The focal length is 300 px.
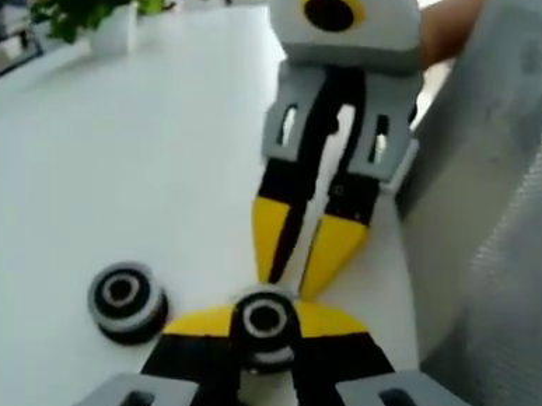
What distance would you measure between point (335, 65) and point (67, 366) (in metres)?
0.218

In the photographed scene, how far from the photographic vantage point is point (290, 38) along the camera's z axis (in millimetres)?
132

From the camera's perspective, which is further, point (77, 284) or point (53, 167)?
point (53, 167)

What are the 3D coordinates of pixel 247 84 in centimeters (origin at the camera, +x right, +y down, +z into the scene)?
(-3.3, -16.6, 39.5)

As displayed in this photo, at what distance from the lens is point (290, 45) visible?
0.454ft

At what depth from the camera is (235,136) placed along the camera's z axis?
28.1cm

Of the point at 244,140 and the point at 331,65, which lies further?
the point at 244,140

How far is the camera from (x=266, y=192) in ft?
0.500

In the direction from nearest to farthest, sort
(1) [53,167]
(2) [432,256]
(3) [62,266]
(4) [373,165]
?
1. (4) [373,165]
2. (3) [62,266]
3. (2) [432,256]
4. (1) [53,167]

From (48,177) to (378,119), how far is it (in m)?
0.289

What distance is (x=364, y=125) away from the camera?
0.455 ft

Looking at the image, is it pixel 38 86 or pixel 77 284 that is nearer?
pixel 77 284

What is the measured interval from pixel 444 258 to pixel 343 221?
0.095 meters

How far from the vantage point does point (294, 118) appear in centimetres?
15.4

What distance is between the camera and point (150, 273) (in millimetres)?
142

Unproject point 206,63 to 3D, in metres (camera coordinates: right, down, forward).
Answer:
(-0.117, -0.251, 0.489)

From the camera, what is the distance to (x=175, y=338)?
8.0 centimetres

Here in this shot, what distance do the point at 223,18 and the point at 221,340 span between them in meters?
1.221

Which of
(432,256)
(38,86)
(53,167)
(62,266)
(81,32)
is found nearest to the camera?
(62,266)

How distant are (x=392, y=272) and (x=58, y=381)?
196 mm

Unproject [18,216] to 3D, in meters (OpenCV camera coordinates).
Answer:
(-0.217, 0.020, 0.190)

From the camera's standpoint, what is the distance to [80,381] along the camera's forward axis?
0.351 ft

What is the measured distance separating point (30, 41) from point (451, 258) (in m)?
3.106
